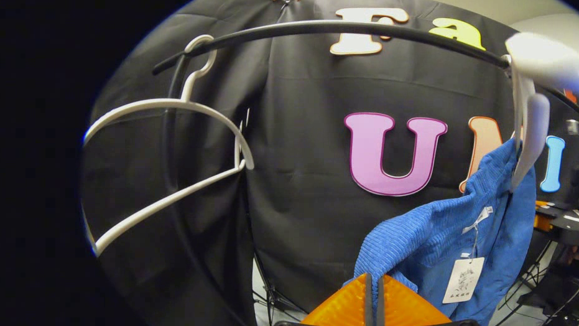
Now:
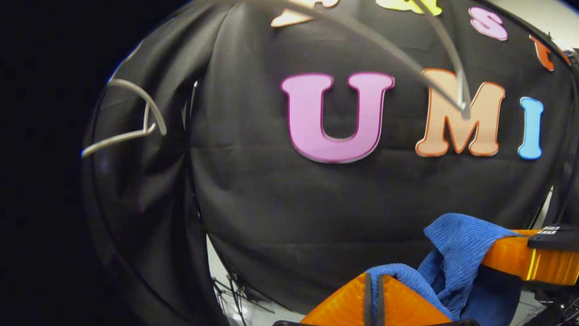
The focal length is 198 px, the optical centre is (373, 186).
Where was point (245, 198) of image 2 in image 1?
[301, 221]
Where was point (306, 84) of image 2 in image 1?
[369, 122]
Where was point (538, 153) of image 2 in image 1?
[557, 186]
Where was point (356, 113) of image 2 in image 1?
[412, 154]
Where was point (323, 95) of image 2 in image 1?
[385, 135]
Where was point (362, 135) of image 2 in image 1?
[416, 174]
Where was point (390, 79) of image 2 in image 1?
[444, 125]
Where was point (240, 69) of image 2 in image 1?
[300, 97]
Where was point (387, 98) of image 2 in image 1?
[440, 142]
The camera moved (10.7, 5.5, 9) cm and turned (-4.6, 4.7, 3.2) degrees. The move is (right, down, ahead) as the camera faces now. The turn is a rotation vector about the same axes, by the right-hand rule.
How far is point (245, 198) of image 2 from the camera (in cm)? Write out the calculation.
Match in image 1: (301, 221)
Lens distortion: too large to triangulate
Depth ≈ 51.8 cm
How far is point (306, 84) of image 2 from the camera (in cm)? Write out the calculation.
Match in image 1: (369, 122)
Lens distortion: too large to triangulate
Depth ≈ 44.3 cm
